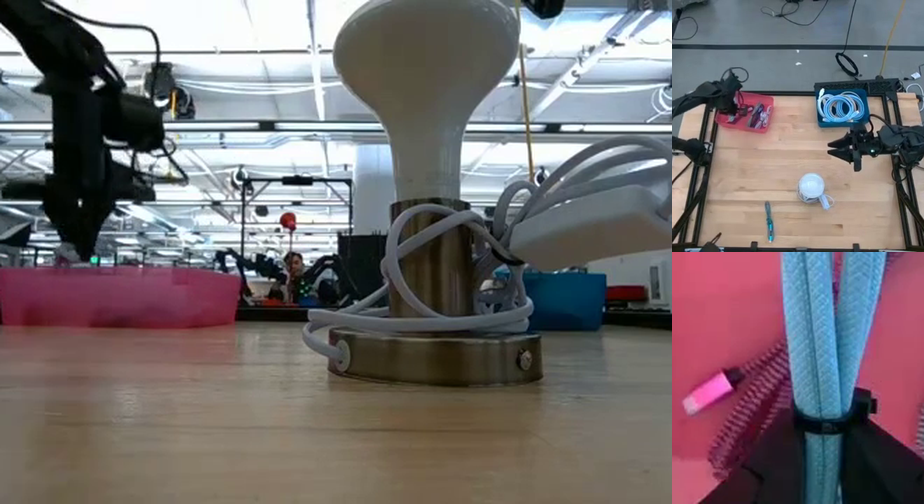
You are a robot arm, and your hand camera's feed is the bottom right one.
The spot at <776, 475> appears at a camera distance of 0.07 m.
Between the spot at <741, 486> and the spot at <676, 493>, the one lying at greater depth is the spot at <676, 493>.
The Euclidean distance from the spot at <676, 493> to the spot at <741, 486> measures 0.15 m.
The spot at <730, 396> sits 0.20 m from the camera.
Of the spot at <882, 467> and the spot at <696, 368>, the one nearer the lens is the spot at <882, 467>.
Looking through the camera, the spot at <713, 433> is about 0.20 m away.
